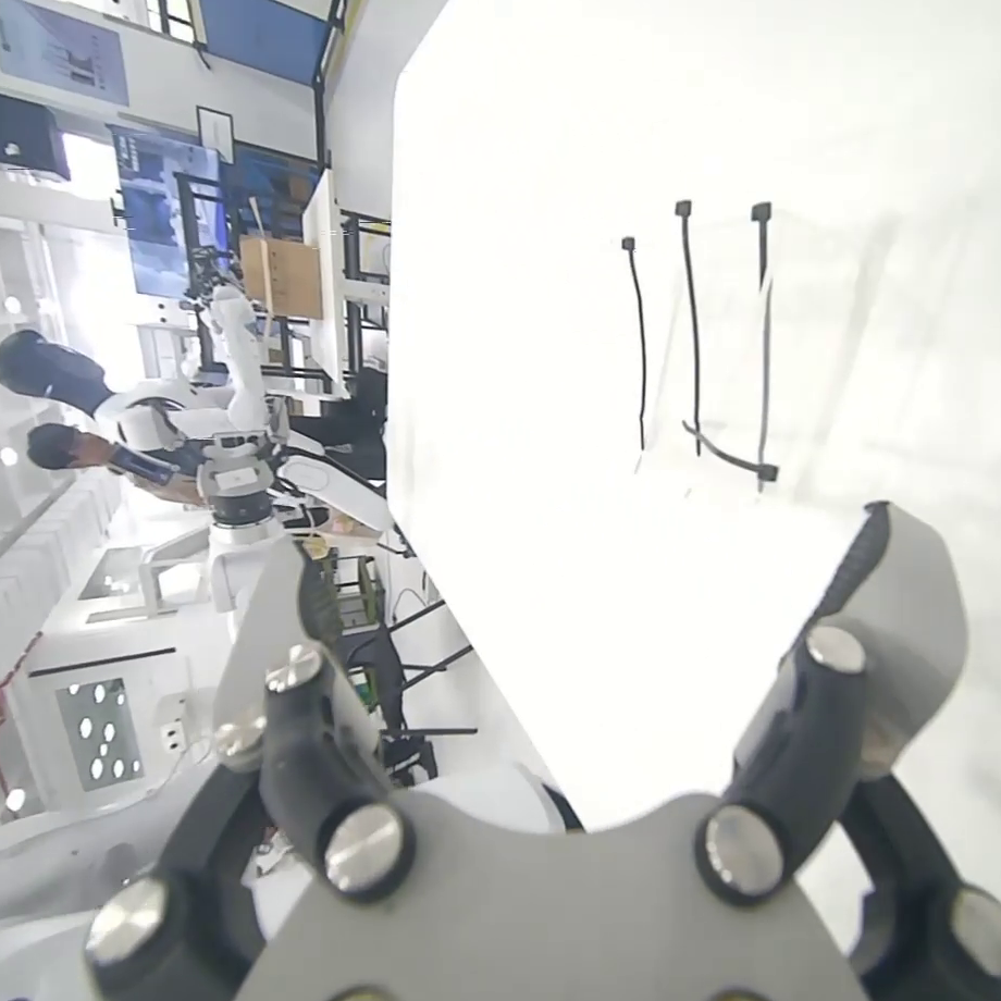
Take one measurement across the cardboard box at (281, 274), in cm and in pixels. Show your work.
Real span: about 23.4 cm
Edge pixels: (278, 314), (285, 240)
Span in the image = sqrt((285 - 278)^2 + (314 - 240)^2) = 74 px
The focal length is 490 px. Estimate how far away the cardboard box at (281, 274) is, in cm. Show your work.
Depth = focal length * real span / span in the image = 490 * 23.4 / 74 = 154.9 cm
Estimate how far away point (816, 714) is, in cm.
6.3
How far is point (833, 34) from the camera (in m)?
0.161
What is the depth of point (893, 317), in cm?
15.4
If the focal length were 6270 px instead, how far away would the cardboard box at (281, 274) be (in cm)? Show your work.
Depth = focal length * real span / span in the image = 6270 * 23.4 / 74 = 1982.7 cm
